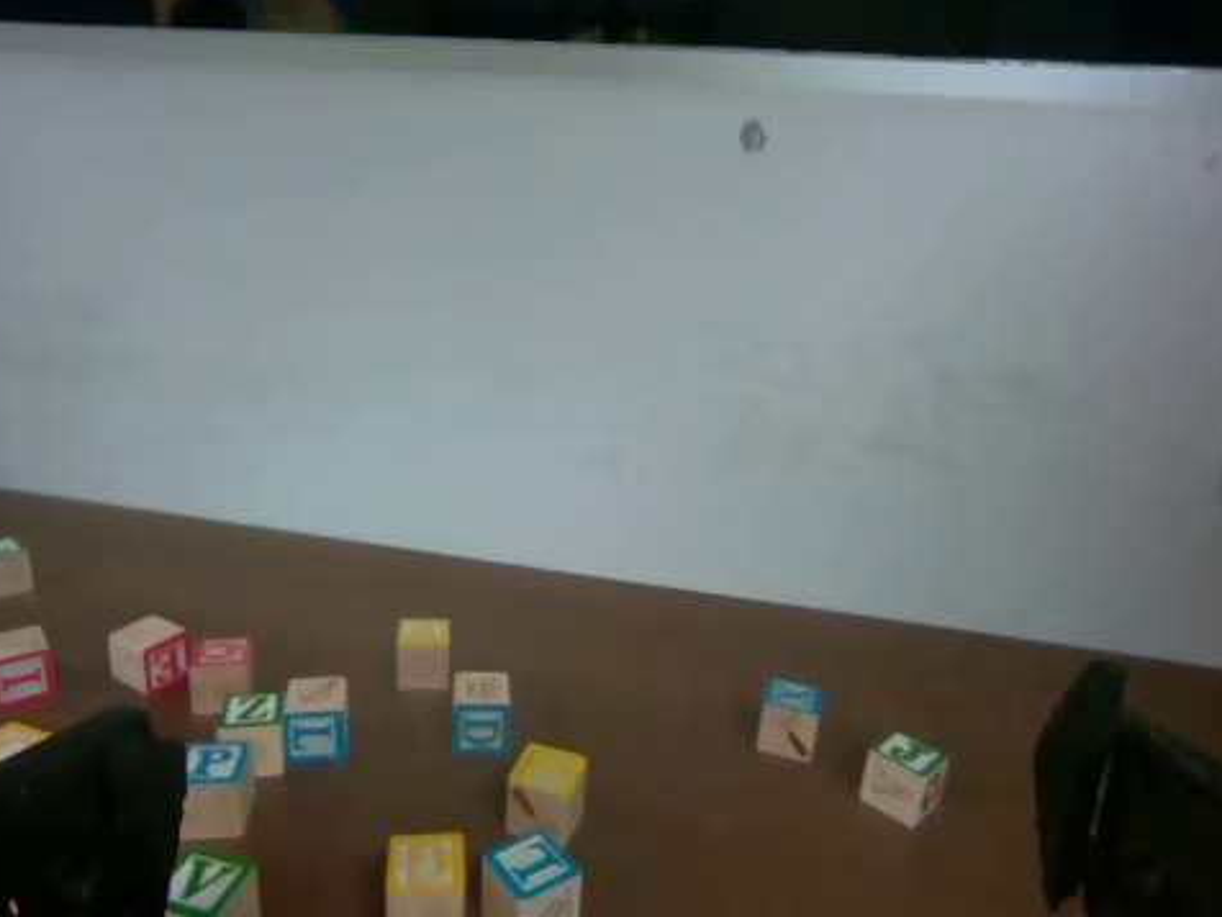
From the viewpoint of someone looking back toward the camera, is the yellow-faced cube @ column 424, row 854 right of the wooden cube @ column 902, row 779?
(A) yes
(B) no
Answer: A
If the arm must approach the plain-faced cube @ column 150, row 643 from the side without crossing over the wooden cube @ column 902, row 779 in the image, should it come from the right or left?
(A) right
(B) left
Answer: B
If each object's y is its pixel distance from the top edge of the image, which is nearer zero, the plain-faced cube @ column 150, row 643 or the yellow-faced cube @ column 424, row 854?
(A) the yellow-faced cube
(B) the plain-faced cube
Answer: B
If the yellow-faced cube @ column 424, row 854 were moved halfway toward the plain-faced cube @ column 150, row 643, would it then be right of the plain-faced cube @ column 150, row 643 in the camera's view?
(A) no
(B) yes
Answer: B
